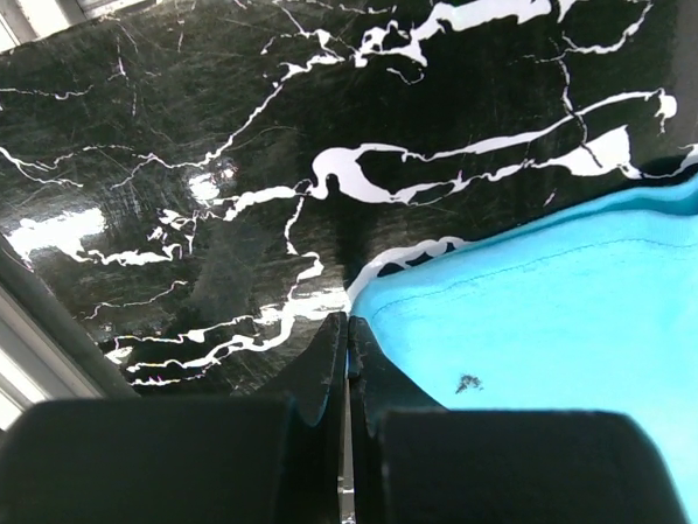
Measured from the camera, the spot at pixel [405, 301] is 16.1 centimeters away.
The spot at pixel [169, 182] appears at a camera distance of 14.4 centimeters.
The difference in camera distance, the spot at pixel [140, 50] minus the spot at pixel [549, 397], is -6.7 centimeters.
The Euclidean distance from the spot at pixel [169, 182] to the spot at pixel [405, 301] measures 8.7 centimeters.
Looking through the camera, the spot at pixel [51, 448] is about 3.2 centimeters away.
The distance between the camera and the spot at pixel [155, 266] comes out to 16.3 centimeters.
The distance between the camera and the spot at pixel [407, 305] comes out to 16.2 centimeters.
